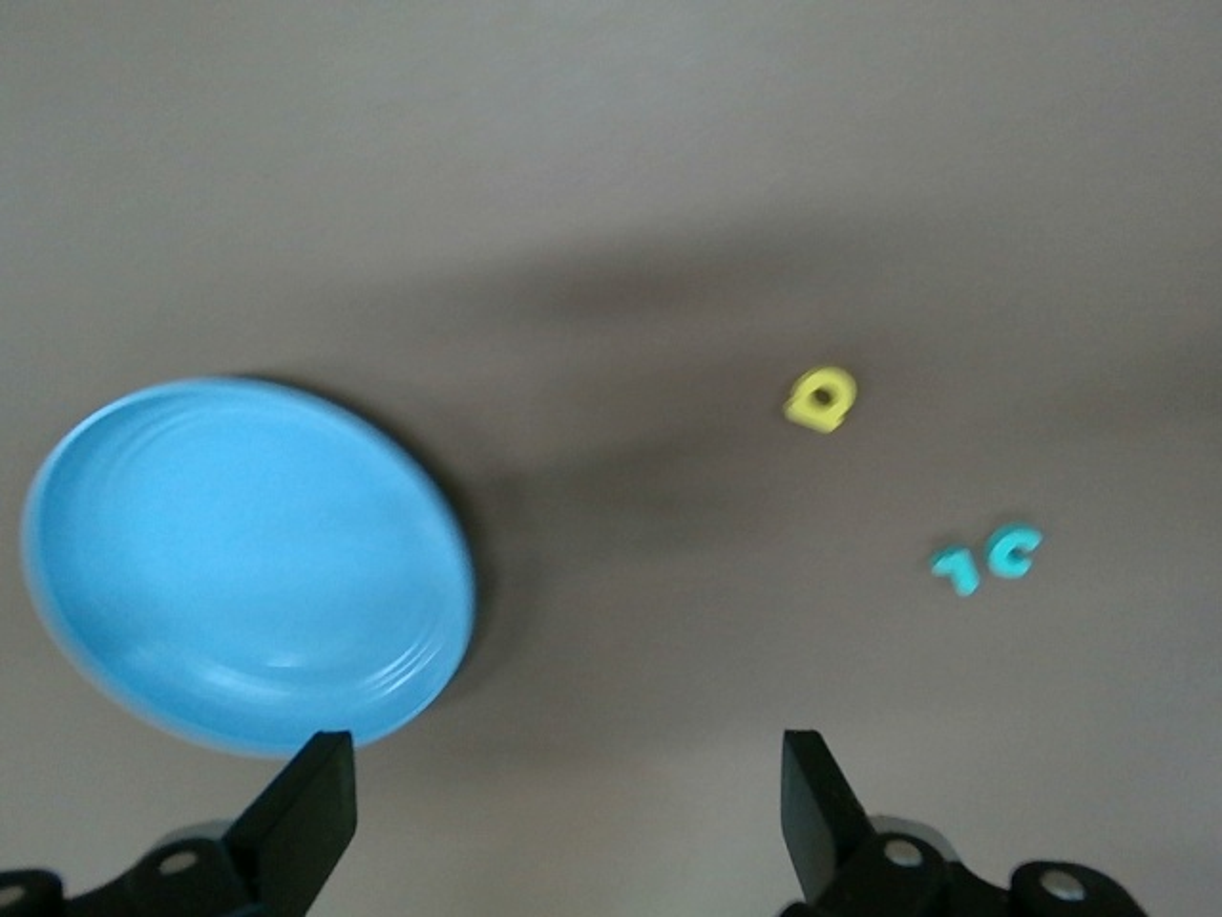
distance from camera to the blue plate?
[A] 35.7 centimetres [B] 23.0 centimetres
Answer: A
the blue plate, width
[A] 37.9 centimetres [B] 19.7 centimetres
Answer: B
